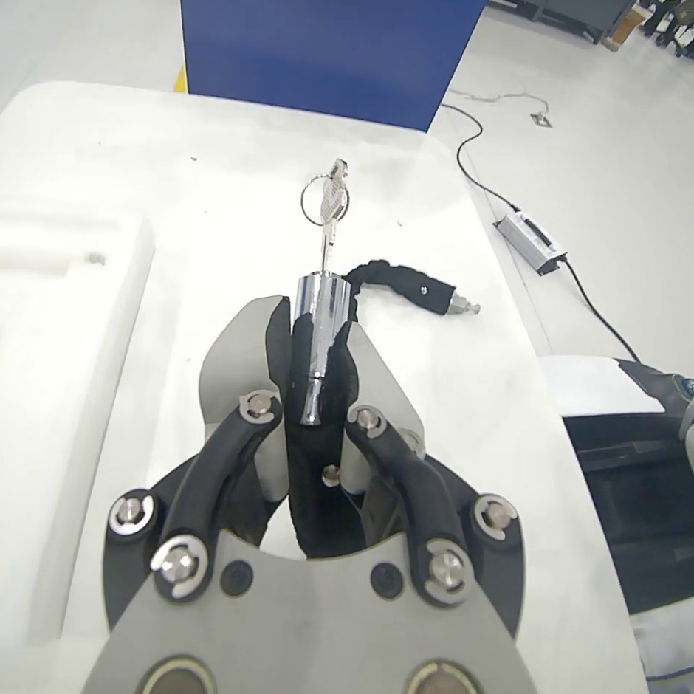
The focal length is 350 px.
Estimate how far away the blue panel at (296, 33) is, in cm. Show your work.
True size: about 40.9 cm
Opposite edges: (183, 33), (472, 33)
Size in the image = 472 - 183 = 289 px
Depth = focal length * true size / size in the image = 350 * 40.9 / 289 = 49.5 cm
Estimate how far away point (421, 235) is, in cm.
41.7
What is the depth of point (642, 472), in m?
0.597
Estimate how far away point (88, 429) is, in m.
0.222
